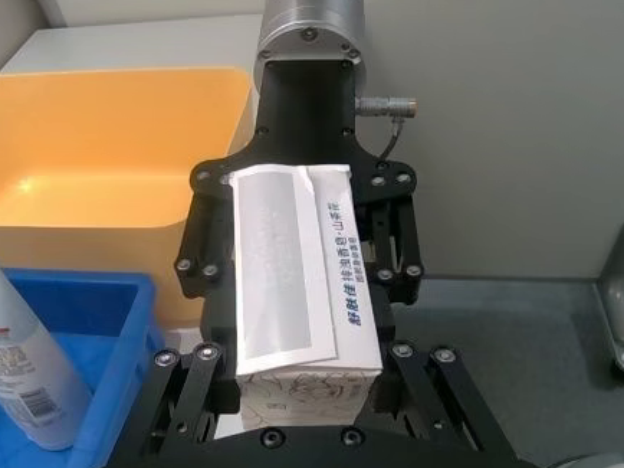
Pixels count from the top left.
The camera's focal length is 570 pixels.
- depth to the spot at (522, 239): 44.2 inches
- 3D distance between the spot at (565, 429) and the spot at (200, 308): 34.8 inches
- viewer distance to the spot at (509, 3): 31.7 inches
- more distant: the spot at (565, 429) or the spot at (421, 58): the spot at (565, 429)
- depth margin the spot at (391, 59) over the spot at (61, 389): 20.5 inches
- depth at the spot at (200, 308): 17.1 inches
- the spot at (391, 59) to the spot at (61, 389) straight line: 27.3 inches
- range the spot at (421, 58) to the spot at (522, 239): 17.7 inches
